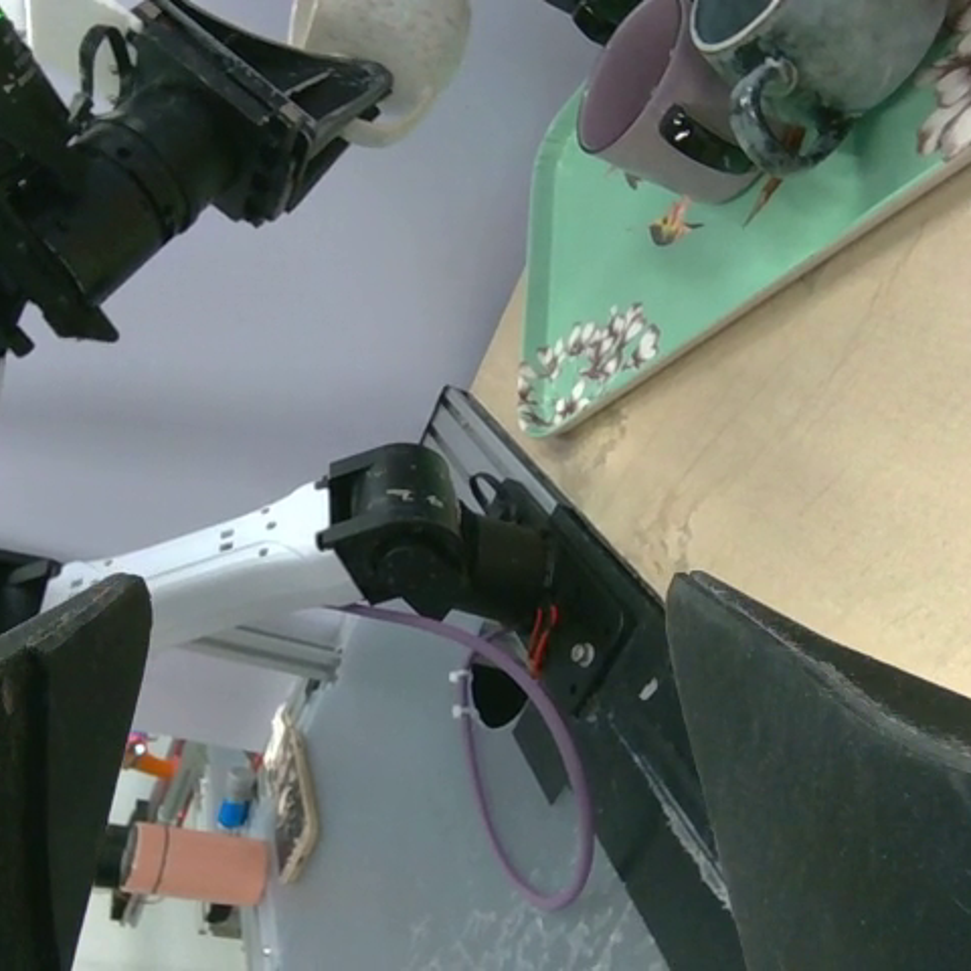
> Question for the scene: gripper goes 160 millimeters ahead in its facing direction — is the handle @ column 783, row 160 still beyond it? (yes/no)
yes
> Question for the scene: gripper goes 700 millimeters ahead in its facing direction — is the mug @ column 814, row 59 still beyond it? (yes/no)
no
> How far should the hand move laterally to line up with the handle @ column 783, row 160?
right by 16.4 centimeters
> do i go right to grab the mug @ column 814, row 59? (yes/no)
yes
